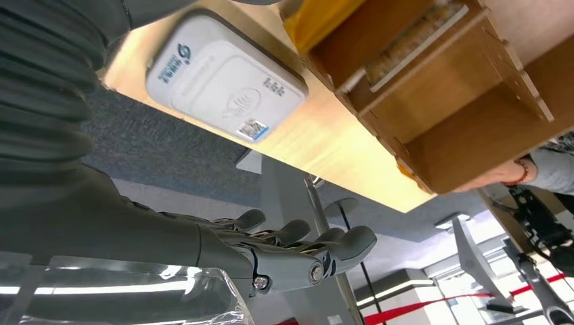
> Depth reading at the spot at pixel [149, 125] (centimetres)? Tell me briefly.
The z-distance from the camera to the spot at pixel [149, 125] is 130.7 centimeters.
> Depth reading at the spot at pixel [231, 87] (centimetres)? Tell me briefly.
The z-distance from the camera to the spot at pixel [231, 87] is 24.4 centimeters.
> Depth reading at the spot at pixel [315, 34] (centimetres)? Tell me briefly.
The z-distance from the camera to the spot at pixel [315, 34] is 19.1 centimeters.
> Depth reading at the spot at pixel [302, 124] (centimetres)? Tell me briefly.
The z-distance from the camera to the spot at pixel [302, 124] is 35.1 centimeters.
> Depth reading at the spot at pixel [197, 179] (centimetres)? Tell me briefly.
The z-distance from the camera to the spot at pixel [197, 179] is 172.5 centimeters.
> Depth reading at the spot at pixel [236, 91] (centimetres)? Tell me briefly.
The z-distance from the camera to the spot at pixel [236, 91] is 24.8 centimeters.
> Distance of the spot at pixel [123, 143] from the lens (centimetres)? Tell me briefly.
In camera coordinates, the spot at pixel [123, 143] has a depth of 136.3 centimeters.
